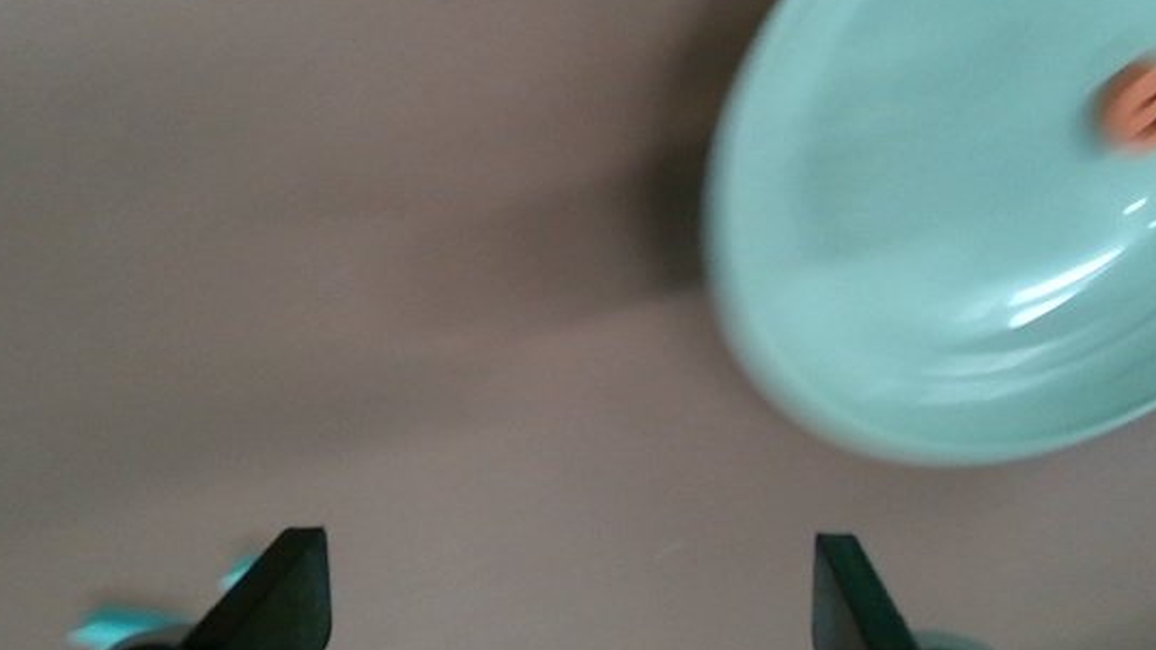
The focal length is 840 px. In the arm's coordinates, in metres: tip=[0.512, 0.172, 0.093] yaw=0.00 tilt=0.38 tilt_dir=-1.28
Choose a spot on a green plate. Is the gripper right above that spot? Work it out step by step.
Green plate: pixel (956, 278)
Where the gripper would land: (557, 296)
Error right in the picture: about 0.125 m
Error up in the picture: about -0.001 m
Picture right, in the arm's axes = (cos(yaw), sin(yaw)) = (cos(0.00), sin(0.00)) = (1.000, 0.000)
Picture up, in the arm's axes = (-sin(yaw), cos(yaw)) = (0.000, 1.000)
Move = error right * picture right + error up * picture up = 0.125 * (1.000, 0.000) + (-0.001) * (0.000, 1.000) = (0.125, -0.001) m
New position = tip + move = (0.512, 0.172) + (0.125, -0.001) = (0.637, 0.171) m
Length of the move = sqrt(0.125^2 + (-0.001)^2) = 0.125 m
Lined up (within 0.02 m)? 0.125 >= 0.02, so no
